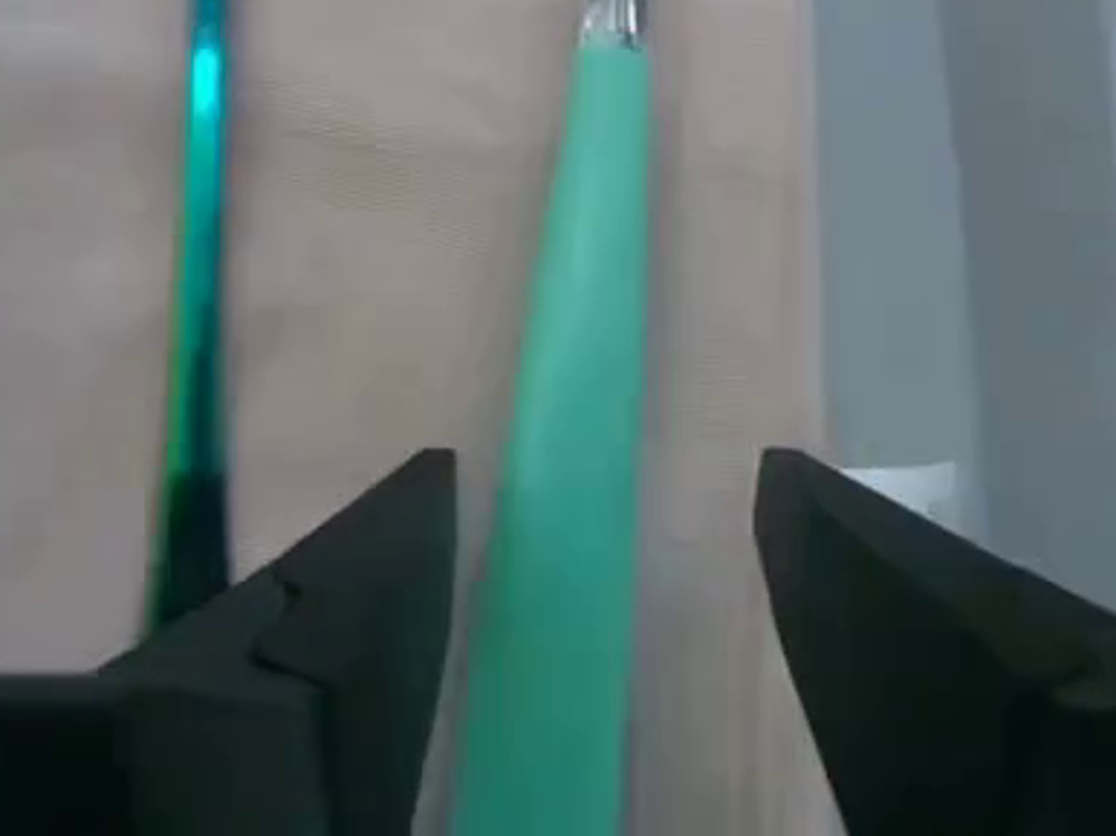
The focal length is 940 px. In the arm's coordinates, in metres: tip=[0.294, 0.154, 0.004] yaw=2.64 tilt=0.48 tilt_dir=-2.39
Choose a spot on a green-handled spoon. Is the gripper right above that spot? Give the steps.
Green-handled spoon: pixel (573, 345)
Going straight down, the gripper lands at: (607, 482)
Error right in the image ≈ -0.003 m
Error up in the image ≈ 0.016 m
Image right, in the arm's axes = (cos(yaw), sin(yaw)) = (cos(2.64), sin(2.64)) = (-0.877, 0.481)
Image up, in the arm's axes = (-sin(yaw), cos(yaw)) = (-0.481, -0.877)
Move = error right × image right + error up × image up = -0.003 × (-0.877, 0.481) + 0.016 × (-0.481, -0.877) = (-0.005, -0.015) m
Goal = tip + move = (0.294, 0.154) + (-0.005, -0.015) = (0.289, 0.139) m
Distance to move = √((-0.005)² + (-0.015)²) = 0.016 m
Lined up (within 0.02 m)? 0.016 < 0.02, so yes
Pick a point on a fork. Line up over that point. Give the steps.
Fork: pixel (200, 229)
Going straight down, the gripper lands at: (607, 482)
Error right in the image ≈ -0.049 m
Error up in the image ≈ 0.031 m
Image right, in the arm's axes = (cos(yaw), sin(yaw)) = (cos(2.64), sin(2.64)) = (-0.877, 0.481)
Image up, in the arm's axes = (-sin(yaw), cos(yaw)) = (-0.481, -0.877)
Move = error right × image right + error up × image up = -0.049 × (-0.877, 0.481) + 0.031 × (-0.481, -0.877) = (0.028, -0.051) m
Goal = tip + move = (0.294, 0.154) + (0.028, -0.051) = (0.322, 0.103) m
Distance to move = √(0.028² + (-0.051)²) = 0.058 m
Lined up before moving (within 0.02 m)? 0.058 ≥ 0.02, so no
